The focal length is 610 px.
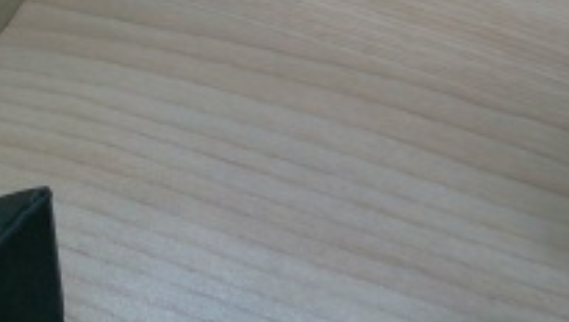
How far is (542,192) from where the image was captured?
138 millimetres

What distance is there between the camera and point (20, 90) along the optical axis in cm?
15.2

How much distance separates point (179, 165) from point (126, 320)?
0.038 metres

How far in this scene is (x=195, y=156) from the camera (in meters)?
0.142

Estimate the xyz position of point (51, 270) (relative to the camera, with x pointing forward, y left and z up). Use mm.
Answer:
(85, 33, -16)

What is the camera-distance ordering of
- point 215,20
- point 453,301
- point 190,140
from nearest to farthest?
point 453,301 → point 190,140 → point 215,20

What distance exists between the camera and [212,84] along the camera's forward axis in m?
0.154

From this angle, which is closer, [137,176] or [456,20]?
[137,176]

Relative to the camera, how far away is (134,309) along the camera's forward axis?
0.123 metres

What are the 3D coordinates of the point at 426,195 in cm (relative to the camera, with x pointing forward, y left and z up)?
(13.7, -3.2, -0.8)

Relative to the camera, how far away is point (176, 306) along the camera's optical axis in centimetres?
12.3

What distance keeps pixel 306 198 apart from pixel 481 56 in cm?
6.3

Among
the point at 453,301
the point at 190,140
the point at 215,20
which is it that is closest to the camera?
the point at 453,301

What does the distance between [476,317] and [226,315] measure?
51 millimetres

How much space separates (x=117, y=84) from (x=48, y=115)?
19 millimetres

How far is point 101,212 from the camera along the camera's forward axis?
134 mm

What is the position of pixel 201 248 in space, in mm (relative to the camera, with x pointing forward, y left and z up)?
(130, 18, -19)

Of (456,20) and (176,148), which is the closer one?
(176,148)

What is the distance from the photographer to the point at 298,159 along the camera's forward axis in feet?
0.466

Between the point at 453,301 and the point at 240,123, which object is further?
the point at 240,123

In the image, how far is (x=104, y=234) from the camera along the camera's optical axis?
13.1 centimetres

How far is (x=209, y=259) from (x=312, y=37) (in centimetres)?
6.8

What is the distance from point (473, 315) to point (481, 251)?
0.048 feet
